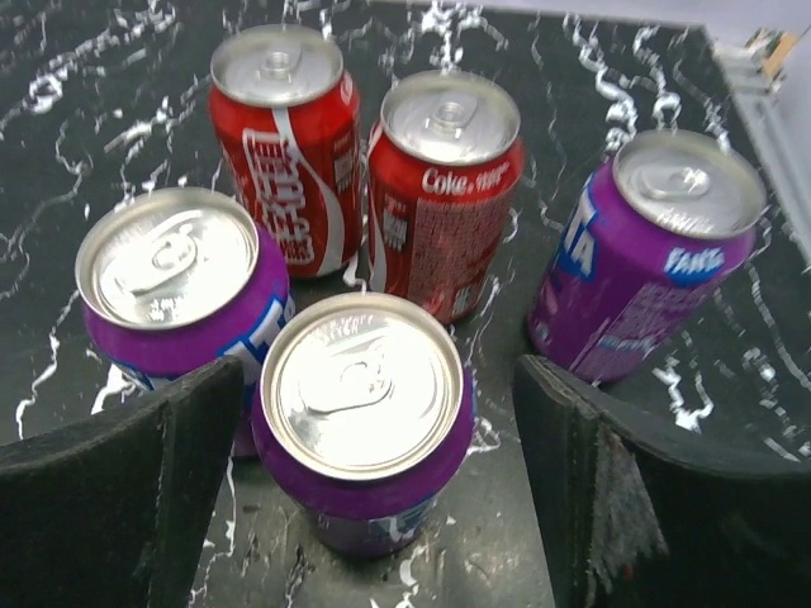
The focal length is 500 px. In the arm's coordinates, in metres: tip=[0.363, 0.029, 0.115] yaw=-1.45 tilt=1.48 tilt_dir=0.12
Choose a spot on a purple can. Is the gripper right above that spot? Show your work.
Purple can: at (365, 405)
Where the gripper would land: (379, 364)
Offset right in the image ~ -0.003 m
Offset up in the image ~ -0.019 m
Image right, in the arm's axes = (cos(yaw), sin(yaw)) = (cos(-1.45), sin(-1.45)) = (0.121, -0.993)
Image up, in the arm's axes = (-sin(yaw), cos(yaw)) = (0.993, 0.121)
Move = offset right * image right + offset up * image up = -0.003 * (0.121, -0.993) + (-0.019) * (0.993, 0.121) = (-0.019, 0.001) m
Goal = tip + move = (0.363, 0.029) + (-0.019, 0.001) = (0.344, 0.030) m
Distance to move = sqrt((-0.019)**2 + 0.001**2) = 0.019 m
Lined up (within 0.02 m)? 0.019 < 0.02, so yes
